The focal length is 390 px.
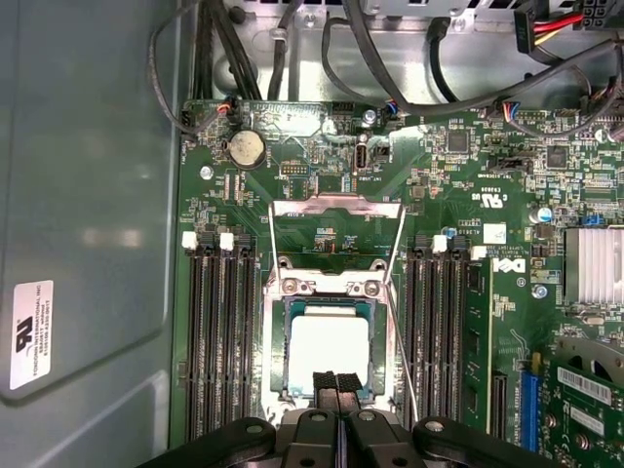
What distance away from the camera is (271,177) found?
226 millimetres

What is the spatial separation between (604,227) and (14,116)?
0.905 ft

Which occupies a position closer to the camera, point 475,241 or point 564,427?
point 564,427

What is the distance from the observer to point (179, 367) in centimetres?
22.1

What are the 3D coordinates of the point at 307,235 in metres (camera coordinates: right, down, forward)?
(-0.003, -0.002, 0.224)

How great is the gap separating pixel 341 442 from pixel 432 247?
127mm

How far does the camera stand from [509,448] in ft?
0.306

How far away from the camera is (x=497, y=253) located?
0.222 meters

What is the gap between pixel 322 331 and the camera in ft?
0.700

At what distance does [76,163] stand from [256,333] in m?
0.129

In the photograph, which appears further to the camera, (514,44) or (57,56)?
(514,44)

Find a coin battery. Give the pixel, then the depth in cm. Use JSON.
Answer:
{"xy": [246, 146], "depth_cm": 22.1}

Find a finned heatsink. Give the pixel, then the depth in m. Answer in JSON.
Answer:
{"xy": [594, 264], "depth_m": 0.207}

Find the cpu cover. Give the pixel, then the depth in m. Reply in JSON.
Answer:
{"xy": [336, 205], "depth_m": 0.218}

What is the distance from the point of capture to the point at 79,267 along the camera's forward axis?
13.8 cm

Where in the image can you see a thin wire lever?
(409, 383)

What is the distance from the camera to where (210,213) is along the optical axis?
0.740 ft

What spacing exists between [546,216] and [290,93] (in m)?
0.168

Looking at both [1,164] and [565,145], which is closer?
[1,164]

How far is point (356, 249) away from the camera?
0.734 feet

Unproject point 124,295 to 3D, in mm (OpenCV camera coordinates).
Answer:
(-84, 26, 172)
